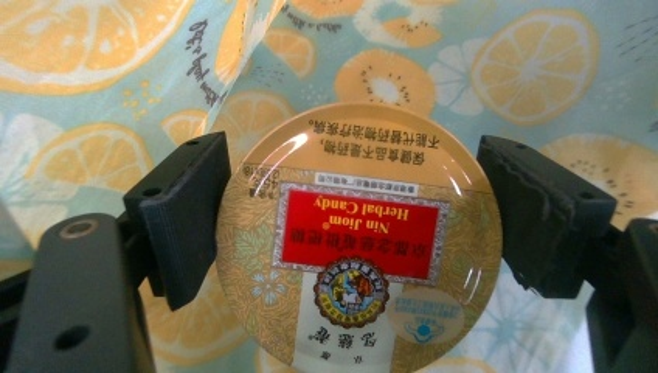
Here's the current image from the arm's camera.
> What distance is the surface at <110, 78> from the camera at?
The depth is 15.6cm.
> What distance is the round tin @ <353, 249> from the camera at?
The depth is 8.2cm.
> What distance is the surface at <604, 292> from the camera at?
The depth is 6.6cm.
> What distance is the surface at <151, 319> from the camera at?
The depth is 12.5cm.
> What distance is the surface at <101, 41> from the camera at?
The depth is 15.9cm.
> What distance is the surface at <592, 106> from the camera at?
The depth is 13.3cm.
